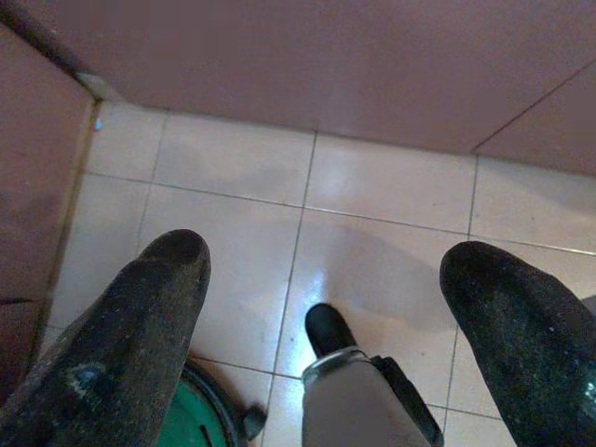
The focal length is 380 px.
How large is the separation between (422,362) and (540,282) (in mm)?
626

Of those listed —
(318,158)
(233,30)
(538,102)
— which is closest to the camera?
(233,30)

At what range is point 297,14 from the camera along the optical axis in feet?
1.187

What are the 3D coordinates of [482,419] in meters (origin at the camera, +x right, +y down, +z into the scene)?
(0.303, 0.331, 0.620)

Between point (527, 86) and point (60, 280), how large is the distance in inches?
31.43

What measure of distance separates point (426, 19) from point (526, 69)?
0.424ft

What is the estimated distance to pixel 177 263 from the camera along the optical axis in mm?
81

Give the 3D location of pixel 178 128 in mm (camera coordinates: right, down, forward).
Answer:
(-238, -181, 711)

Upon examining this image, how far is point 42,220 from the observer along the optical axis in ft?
1.959

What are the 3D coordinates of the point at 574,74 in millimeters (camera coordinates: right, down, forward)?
(278, -151, 379)

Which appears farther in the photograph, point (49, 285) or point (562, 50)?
point (49, 285)

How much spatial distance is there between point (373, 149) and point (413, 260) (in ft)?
0.695

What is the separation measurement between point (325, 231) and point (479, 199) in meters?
0.279

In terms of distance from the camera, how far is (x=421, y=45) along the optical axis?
1.227 ft

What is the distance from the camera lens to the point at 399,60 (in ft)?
1.337

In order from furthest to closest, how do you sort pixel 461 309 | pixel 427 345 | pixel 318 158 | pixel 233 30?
pixel 318 158 → pixel 427 345 → pixel 233 30 → pixel 461 309

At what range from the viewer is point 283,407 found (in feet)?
2.081

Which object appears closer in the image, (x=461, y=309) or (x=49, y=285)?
(x=461, y=309)

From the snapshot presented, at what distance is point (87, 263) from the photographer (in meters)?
0.689

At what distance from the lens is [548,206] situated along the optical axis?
64.8cm

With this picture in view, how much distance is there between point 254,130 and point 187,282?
641mm

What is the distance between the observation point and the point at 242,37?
0.414 metres
